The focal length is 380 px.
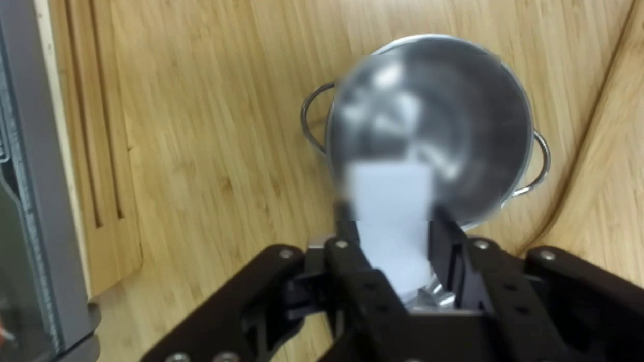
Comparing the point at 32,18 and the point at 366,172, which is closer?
the point at 366,172

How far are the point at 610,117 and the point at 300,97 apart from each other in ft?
0.69

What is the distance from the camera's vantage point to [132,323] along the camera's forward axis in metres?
0.32

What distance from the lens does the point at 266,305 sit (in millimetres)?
103

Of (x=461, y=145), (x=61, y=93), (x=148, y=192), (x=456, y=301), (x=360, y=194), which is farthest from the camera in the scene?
(x=148, y=192)

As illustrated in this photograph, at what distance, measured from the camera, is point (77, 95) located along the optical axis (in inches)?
9.83

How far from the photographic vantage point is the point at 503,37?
26.1 cm

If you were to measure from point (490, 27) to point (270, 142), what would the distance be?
17.5 centimetres

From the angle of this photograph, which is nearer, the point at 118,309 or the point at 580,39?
the point at 580,39

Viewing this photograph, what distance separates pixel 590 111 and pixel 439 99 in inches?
5.48

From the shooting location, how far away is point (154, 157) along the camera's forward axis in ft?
0.98

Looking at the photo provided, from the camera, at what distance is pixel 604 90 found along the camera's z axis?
0.836 feet

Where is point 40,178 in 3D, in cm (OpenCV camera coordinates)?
(-16.2, -0.1, 21.9)

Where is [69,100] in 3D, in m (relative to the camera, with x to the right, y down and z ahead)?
(-0.160, -0.051, 0.241)

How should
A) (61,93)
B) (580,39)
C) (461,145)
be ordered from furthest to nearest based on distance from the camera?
(580,39) → (61,93) → (461,145)

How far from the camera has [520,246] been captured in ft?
0.93

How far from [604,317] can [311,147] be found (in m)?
0.21

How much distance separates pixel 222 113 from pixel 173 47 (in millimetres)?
61

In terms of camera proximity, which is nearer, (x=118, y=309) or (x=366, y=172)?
(x=366, y=172)

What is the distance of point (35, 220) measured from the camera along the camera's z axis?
0.21 m

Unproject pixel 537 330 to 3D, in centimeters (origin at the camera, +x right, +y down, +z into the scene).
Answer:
(4.5, 3.1, 7.9)

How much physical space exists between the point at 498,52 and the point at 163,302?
12.67 inches

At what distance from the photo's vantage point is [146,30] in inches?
11.28
